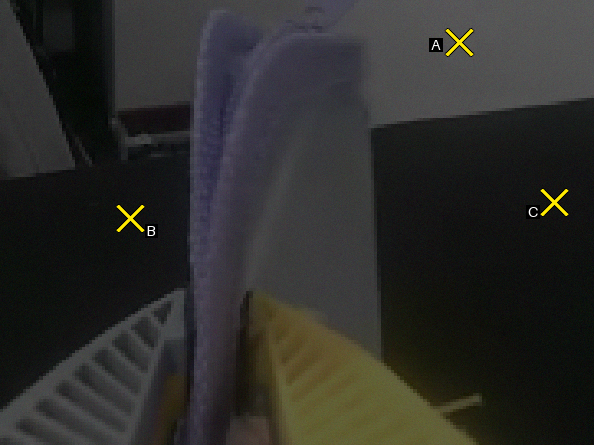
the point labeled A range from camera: 126.9 cm
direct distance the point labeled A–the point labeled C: 78.5 cm
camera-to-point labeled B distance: 48.7 cm
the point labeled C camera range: 53.8 cm
